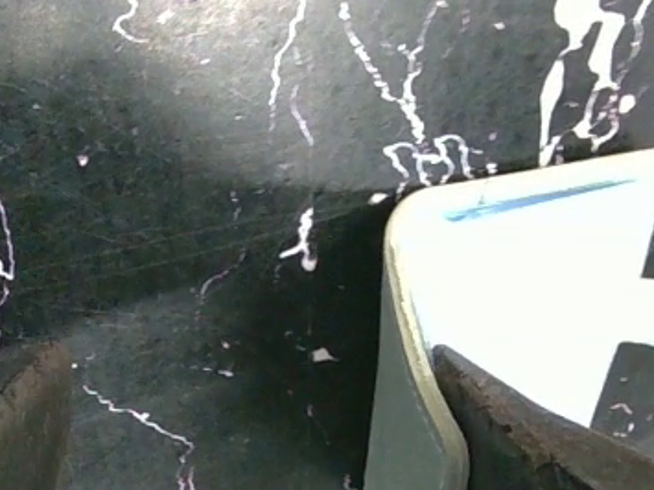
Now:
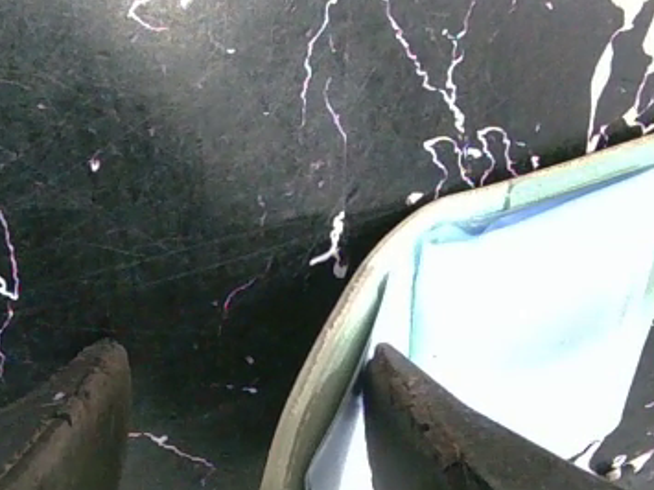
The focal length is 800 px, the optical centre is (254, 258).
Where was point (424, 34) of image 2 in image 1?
[382, 49]
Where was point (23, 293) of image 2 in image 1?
[17, 274]
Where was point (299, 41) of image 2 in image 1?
[267, 53]
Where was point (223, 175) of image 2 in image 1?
[199, 173]
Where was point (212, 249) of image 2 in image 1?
[190, 240]
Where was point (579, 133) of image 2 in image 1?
[532, 143]
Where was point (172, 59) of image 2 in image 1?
[153, 68]
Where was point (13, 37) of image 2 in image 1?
[12, 46]
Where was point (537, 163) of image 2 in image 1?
[494, 169]
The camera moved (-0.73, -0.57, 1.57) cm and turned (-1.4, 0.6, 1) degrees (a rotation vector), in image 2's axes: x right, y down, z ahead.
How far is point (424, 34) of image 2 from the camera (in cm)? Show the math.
Same point in image 1: (382, 49)
Lens distortion: small
Without the rotation = (382, 49) rotated by (1.4, -0.6, -1) degrees = (370, 26)
Parallax in x = 370 - 424 = -54 px
Pixels from centre = 370 - 254 = 116 px
Depth = (focal length · move right - pixels from centre · move ahead) / parallax = (800 · (-0.73) - 116 · 1.57) / (-54) = (-584 - 182.12) / (-54) = -766.12 / (-54) = 14.2 cm
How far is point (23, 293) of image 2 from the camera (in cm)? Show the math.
Same point in image 1: (17, 274)
Lens distortion: small
Without the rotation = (17, 274) rotated by (1.4, -0.6, -1) degrees = (8, 259)
Parallax in y = 259 - 293 = -34 px
Pixels from centre = 259 - 258 = 1 px
Depth = (focal length · move down - pixels from centre · move ahead) / parallax = (800 · (-0.57) - 1 · 1.57) / (-34) = (-456 - 1.57) / (-34) = -457.57 / (-34) = 13.5 cm
